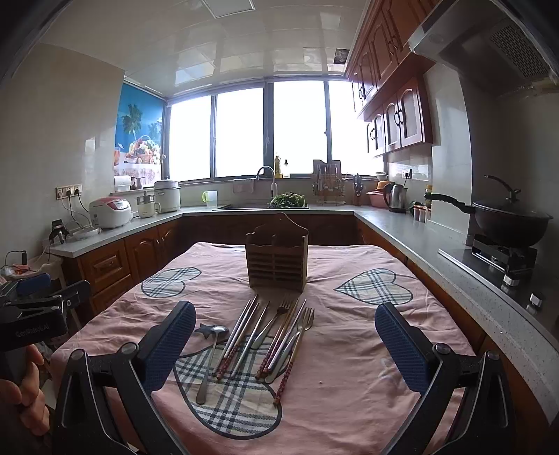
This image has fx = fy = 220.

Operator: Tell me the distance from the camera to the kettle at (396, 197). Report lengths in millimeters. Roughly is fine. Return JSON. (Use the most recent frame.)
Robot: {"estimate_mm": 1498}
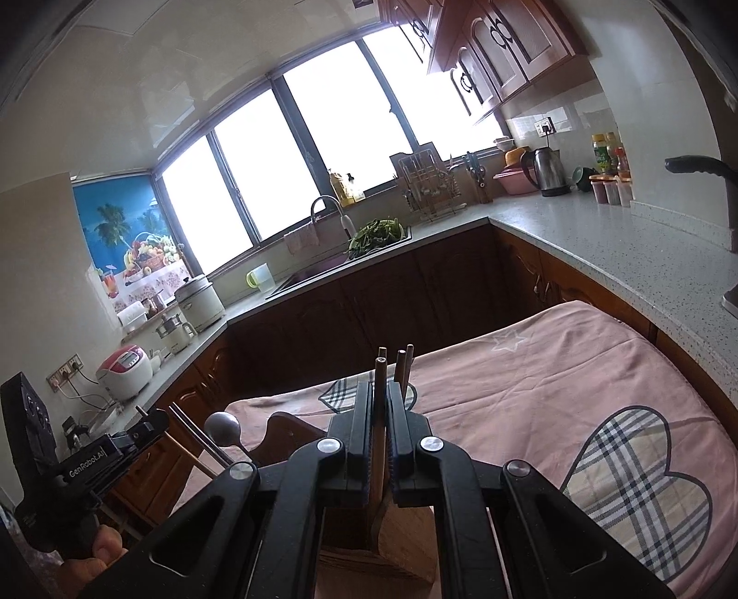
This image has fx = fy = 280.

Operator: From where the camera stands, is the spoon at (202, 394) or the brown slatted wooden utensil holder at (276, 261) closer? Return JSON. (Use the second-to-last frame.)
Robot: {"estimate": "spoon"}
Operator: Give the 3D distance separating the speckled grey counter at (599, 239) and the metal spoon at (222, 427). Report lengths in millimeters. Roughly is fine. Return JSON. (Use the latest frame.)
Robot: {"estimate_mm": 737}
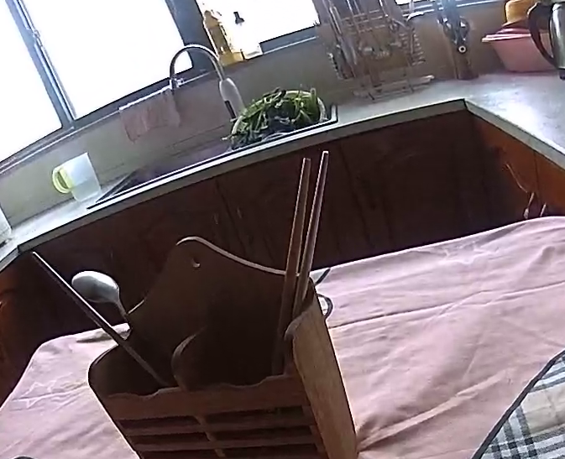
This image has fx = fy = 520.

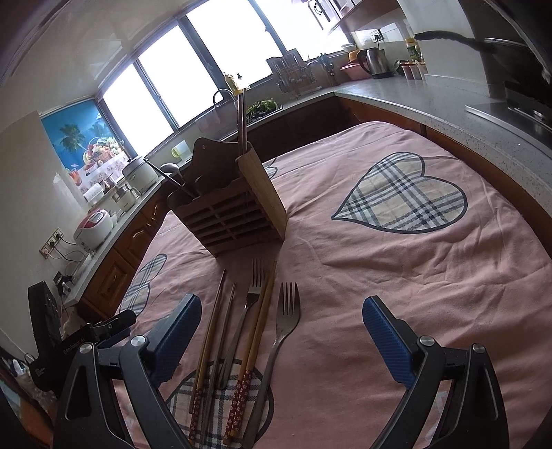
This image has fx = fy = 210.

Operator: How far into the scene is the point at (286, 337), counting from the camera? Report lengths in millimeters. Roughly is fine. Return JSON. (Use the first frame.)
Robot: {"estimate_mm": 348}
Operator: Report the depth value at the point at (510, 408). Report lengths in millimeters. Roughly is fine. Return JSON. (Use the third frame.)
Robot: {"estimate_mm": 341}
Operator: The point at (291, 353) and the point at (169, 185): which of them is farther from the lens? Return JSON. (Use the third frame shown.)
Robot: {"estimate": "point at (169, 185)"}
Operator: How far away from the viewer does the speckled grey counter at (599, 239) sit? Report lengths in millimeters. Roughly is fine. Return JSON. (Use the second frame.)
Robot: {"estimate_mm": 469}
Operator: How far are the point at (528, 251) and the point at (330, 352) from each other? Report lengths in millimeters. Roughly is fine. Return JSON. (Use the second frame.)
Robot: {"estimate_mm": 1038}
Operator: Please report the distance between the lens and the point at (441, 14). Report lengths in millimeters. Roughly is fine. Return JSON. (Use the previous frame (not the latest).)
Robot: {"estimate_mm": 1552}
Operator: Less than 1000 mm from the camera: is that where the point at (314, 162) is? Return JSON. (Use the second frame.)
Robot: {"estimate": false}
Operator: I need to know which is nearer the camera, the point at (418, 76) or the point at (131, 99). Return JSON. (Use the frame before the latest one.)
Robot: {"estimate": "point at (418, 76)"}
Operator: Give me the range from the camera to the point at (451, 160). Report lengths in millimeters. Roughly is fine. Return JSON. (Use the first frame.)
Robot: {"estimate_mm": 707}
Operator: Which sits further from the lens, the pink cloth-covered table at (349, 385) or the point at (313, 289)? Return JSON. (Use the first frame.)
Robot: {"estimate": "point at (313, 289)"}
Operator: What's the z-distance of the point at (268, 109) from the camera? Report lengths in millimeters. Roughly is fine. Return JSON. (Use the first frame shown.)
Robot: {"estimate_mm": 2094}
